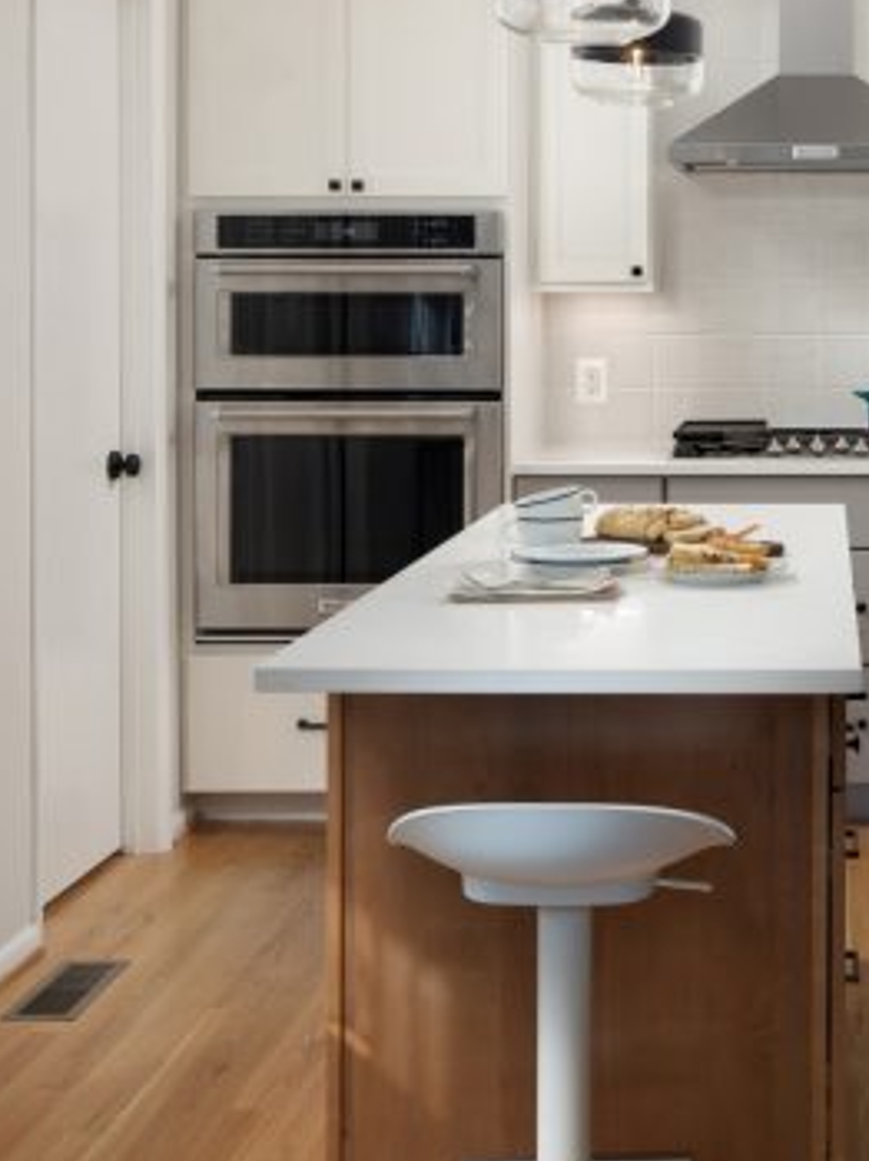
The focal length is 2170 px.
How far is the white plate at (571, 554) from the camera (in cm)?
353.5
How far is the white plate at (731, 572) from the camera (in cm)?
343.7
